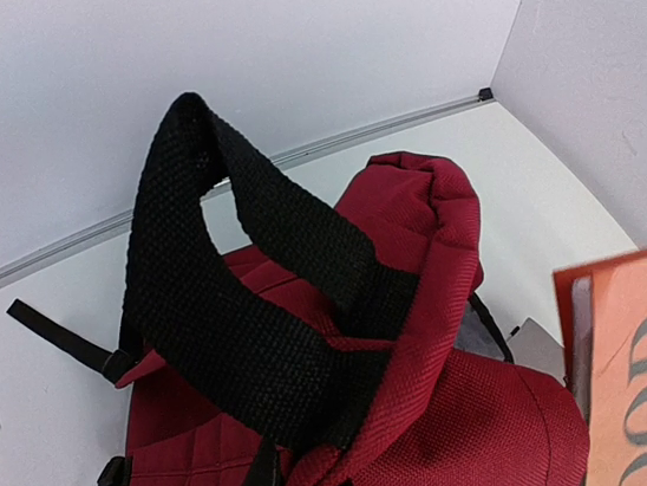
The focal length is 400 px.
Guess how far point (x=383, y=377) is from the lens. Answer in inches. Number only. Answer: 3.1
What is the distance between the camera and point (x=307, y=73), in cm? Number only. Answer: 52.1
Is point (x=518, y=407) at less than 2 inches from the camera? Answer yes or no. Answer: no
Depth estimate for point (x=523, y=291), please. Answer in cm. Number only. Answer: 48.8
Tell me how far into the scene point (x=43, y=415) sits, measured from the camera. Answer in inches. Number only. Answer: 14.0
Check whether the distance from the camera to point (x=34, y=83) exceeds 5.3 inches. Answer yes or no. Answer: yes
